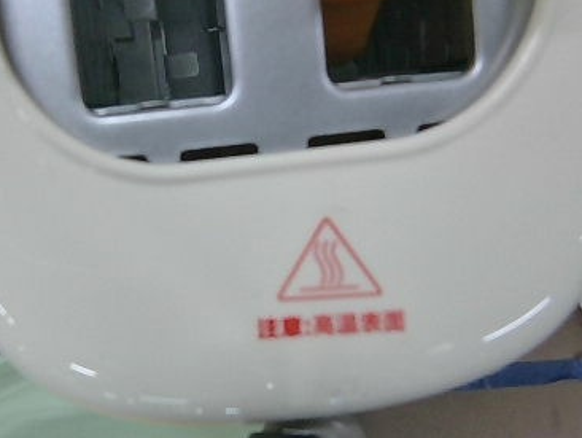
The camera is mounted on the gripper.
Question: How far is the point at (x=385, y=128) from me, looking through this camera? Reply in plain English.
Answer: The z-distance from the camera to the point at (x=385, y=128) is 12.6 centimeters.

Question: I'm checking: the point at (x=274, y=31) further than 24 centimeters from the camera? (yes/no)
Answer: No.

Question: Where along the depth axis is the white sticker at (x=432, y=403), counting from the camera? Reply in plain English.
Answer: I don't see the white sticker anywhere in the frame.

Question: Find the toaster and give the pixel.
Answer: (x=275, y=215)

